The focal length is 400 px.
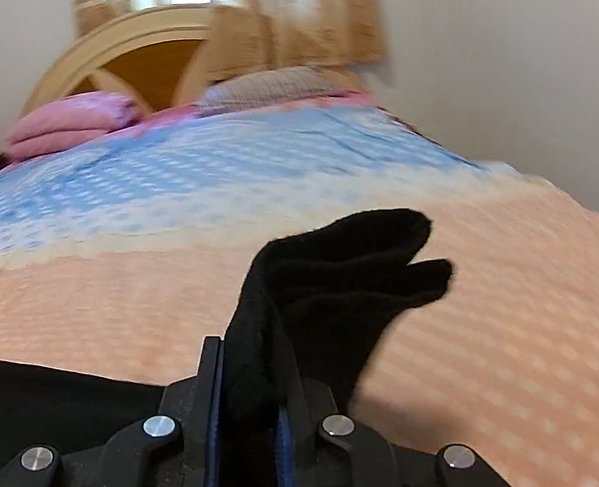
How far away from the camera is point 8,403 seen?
250mm

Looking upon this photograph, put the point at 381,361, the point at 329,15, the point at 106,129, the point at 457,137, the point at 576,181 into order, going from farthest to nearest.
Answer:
the point at 457,137 > the point at 329,15 > the point at 106,129 > the point at 576,181 > the point at 381,361

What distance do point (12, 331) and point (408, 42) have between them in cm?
204.2

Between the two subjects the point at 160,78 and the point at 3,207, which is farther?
the point at 160,78

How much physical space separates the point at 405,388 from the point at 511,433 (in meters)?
0.076

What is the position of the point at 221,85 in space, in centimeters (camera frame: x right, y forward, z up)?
(-32.2, 160.1, 68.2)

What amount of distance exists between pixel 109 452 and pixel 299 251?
0.094 m

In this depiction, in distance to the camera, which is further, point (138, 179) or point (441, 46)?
point (441, 46)

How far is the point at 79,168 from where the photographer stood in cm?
104.9

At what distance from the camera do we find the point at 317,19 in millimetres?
1690

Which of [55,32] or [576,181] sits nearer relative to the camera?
[576,181]

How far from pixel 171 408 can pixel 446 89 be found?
2.201m

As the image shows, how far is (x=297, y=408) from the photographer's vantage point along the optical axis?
0.086 m

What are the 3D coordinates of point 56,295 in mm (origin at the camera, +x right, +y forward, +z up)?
(-306, 436, -67)

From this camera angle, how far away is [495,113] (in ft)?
5.498

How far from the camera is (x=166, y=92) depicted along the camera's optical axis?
1794 millimetres

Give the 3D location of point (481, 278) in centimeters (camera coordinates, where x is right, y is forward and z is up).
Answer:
(15.6, 31.6, -2.9)

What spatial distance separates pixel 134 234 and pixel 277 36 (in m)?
1.457

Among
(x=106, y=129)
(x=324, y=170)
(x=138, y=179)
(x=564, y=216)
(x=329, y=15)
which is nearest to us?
(x=564, y=216)

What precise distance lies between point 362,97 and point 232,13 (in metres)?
0.732

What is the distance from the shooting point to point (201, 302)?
0.379m

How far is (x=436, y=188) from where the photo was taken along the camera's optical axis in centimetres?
55.6

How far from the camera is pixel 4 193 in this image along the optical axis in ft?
3.309
